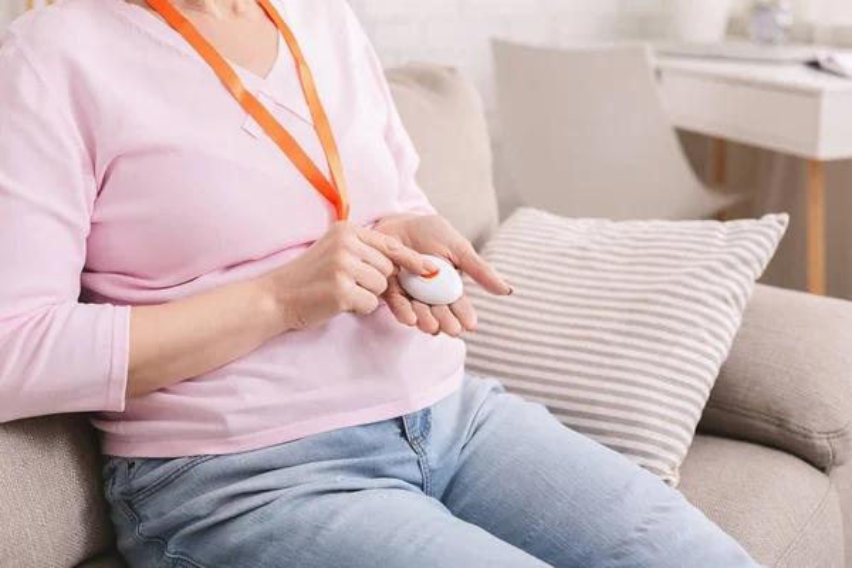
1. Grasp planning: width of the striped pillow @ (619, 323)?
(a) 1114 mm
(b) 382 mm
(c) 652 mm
b
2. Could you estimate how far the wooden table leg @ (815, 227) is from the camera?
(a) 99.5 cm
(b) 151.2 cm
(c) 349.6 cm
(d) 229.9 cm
c
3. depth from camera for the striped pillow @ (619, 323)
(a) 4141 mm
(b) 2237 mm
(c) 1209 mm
b
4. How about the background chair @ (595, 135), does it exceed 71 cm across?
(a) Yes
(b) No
b
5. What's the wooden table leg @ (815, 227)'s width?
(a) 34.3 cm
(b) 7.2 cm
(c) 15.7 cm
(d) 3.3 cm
d
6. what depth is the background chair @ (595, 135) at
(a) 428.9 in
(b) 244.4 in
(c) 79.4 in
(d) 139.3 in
d
